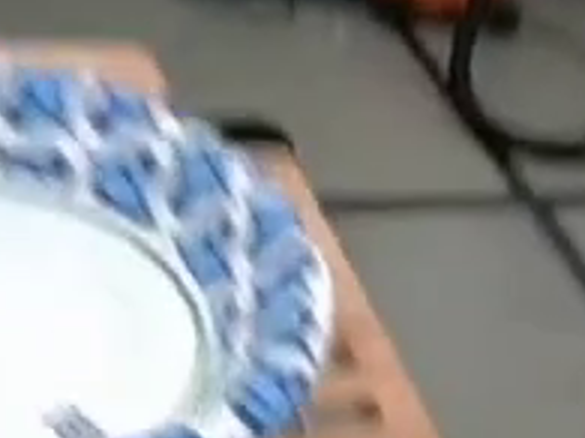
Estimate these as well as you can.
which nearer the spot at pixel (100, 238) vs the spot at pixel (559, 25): The spot at pixel (100, 238)
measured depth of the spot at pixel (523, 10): 329.1 centimetres
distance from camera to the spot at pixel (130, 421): 31.0 centimetres
